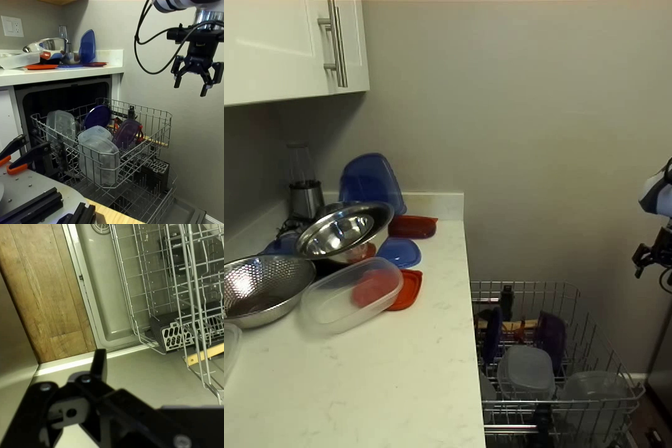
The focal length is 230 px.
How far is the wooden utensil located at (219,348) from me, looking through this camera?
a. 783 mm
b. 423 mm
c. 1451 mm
b
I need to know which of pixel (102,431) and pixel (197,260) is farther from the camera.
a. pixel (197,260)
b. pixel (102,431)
a
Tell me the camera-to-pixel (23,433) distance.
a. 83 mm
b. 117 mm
a
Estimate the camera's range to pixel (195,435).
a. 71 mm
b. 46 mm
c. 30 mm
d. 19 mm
a
